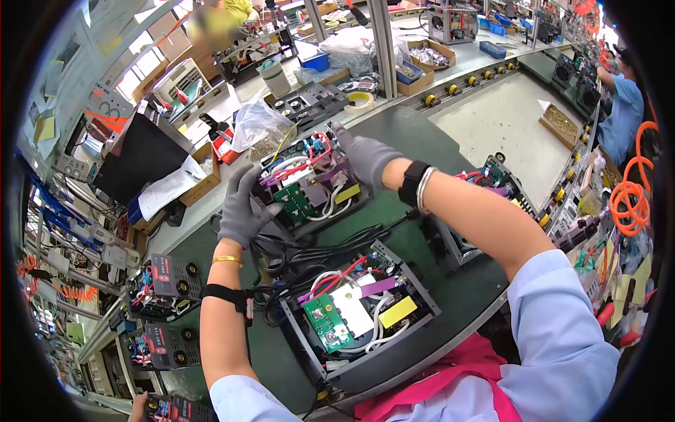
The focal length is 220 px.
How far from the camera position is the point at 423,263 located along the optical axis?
0.409 metres

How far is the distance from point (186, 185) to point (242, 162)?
22.8 cm

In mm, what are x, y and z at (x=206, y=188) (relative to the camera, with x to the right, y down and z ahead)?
(-464, -61, 649)

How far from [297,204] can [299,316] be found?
0.206 metres

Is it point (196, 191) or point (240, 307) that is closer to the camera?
point (240, 307)

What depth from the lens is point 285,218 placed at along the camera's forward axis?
0.414 meters

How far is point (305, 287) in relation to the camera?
43.4 cm

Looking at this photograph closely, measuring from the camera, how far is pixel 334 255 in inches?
17.28

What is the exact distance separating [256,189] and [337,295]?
22.7 centimetres

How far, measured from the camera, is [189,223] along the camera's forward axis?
1.981 feet

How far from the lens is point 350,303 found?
1.054ft

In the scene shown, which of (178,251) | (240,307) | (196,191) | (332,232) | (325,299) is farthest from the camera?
(196,191)

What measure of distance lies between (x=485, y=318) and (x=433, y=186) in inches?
13.12

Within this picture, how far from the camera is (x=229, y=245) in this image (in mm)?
315

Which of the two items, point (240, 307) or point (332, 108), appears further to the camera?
point (332, 108)

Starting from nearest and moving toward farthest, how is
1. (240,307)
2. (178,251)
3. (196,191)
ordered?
(240,307), (178,251), (196,191)

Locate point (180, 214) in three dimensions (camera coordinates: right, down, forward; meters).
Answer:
(-0.583, 0.028, 0.638)

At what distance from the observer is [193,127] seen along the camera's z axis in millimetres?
1128

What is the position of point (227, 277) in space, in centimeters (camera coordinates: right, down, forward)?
(-17.0, 10.8, 28.3)

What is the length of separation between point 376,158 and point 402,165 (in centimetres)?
4.0

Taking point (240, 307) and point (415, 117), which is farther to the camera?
point (415, 117)

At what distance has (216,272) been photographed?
28.4cm

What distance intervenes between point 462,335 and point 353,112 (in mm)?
681
